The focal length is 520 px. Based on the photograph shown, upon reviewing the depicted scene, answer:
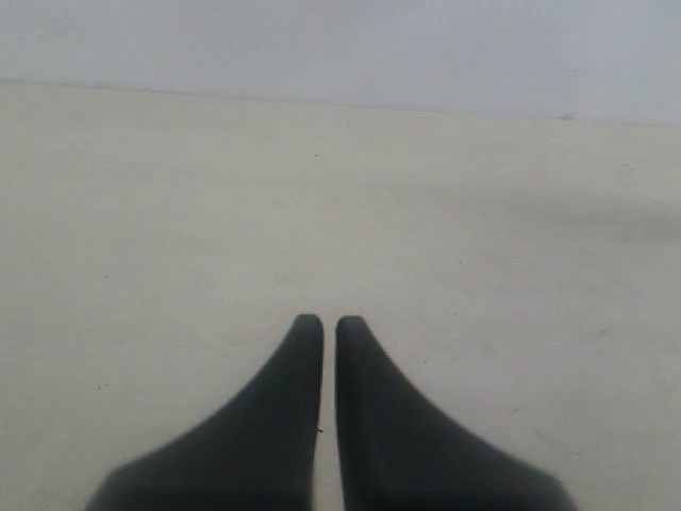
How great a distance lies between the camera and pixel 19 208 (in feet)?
1.430

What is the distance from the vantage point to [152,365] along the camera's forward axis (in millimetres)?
316

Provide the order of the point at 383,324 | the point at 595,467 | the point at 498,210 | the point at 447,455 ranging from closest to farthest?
1. the point at 447,455
2. the point at 595,467
3. the point at 383,324
4. the point at 498,210

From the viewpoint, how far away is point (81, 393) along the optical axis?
297mm

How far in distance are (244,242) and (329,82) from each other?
297 millimetres

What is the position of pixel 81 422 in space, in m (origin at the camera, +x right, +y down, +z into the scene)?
(-0.137, 0.102, 0.283)

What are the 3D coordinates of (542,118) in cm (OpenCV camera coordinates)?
(25.5, -14.2, 66.1)

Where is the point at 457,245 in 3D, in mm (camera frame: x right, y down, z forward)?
(98, 11, 433)

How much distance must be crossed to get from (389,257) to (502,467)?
0.355 metres

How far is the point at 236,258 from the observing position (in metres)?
0.401

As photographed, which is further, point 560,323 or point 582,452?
point 560,323

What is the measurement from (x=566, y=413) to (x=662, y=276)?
0.180m

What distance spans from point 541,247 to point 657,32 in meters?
0.347

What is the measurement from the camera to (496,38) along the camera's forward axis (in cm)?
60.6

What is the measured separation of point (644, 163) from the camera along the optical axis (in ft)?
1.892

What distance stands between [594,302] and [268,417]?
1.220ft

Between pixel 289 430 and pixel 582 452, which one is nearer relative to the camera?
pixel 289 430

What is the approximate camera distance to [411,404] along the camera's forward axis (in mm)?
80

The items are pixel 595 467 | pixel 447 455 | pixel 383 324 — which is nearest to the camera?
pixel 447 455

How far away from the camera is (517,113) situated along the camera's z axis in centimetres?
65.8

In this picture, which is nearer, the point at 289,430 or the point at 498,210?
the point at 289,430

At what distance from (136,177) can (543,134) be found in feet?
1.482

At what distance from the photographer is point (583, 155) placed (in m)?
0.582
